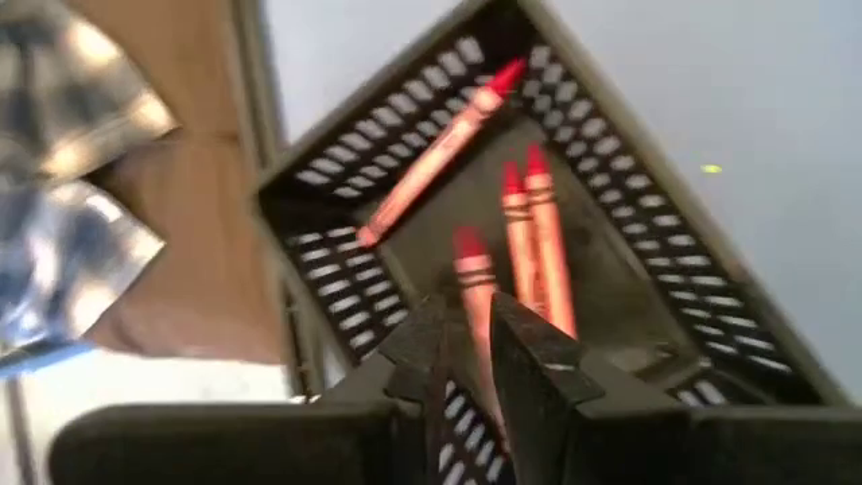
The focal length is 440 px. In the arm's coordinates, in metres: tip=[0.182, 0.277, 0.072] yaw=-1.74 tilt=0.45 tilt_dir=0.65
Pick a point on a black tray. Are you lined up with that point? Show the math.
Black tray: pixel (671, 302)
Spot straight below the gripper: (512, 277)
Error right in the picture ~ 0.056 m
Error up in the picture ~ -0.007 m
Picture right, in the arm's axes = (cos(yaw), sin(yaw)) = (cos(-1.74), sin(-1.74)) = (-0.168, -0.986)
Picture up, in the arm's axes = (-sin(yaw), cos(yaw)) = (0.986, -0.168)
Move = error right * picture right + error up * picture up = 0.056 * (-0.168, -0.986) + (-0.007) * (0.986, -0.168) = (-0.016, -0.054) m
New position = tip + move = (0.182, 0.277) + (-0.016, -0.054) = (0.166, 0.223) m
Distance to move = sqrt((-0.016)**2 + (-0.054)**2) = 0.056 m
Lined up (within 0.02 m)? 0.056 >= 0.02, so no
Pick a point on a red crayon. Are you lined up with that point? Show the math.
Red crayon: pixel (486, 101)
Spot straight below the gripper: (512, 277)
Error right in the picture ~ -0.004 m
Error up in the picture ~ 0.061 m
Picture right, in the arm's axes = (cos(yaw), sin(yaw)) = (cos(-1.74), sin(-1.74)) = (-0.168, -0.986)
Picture up, in the arm's axes = (-sin(yaw), cos(yaw)) = (0.986, -0.168)
Move = error right * picture right + error up * picture up = -0.004 * (-0.168, -0.986) + 0.061 * (0.986, -0.168) = (0.061, -0.006) m
New position = tip + move = (0.182, 0.277) + (0.061, -0.006) = (0.243, 0.271) m
Distance to move = sqrt(0.061**2 + (-0.006)**2) = 0.061 m
Lined up (within 0.02 m)? 0.061 >= 0.02, so no
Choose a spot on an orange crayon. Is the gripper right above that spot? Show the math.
Orange crayon: pixel (540, 183)
Spot straight below the gripper: (512, 277)
Error right in the picture ~ 0.011 m
Error up in the picture ~ 0.035 m
Picture right, in the arm's axes = (cos(yaw), sin(yaw)) = (cos(-1.74), sin(-1.74)) = (-0.168, -0.986)
Picture up, in the arm's axes = (-sin(yaw), cos(yaw)) = (0.986, -0.168)
Move = error right * picture right + error up * picture up = 0.011 * (-0.168, -0.986) + 0.035 * (0.986, -0.168) = (0.033, -0.017) m
New position = tip + move = (0.182, 0.277) + (0.033, -0.017) = (0.215, 0.260) m
Distance to move = sqrt(0.033**2 + (-0.017)**2) = 0.037 m
Lined up (within 0.02 m)? 0.037 >= 0.02, so no
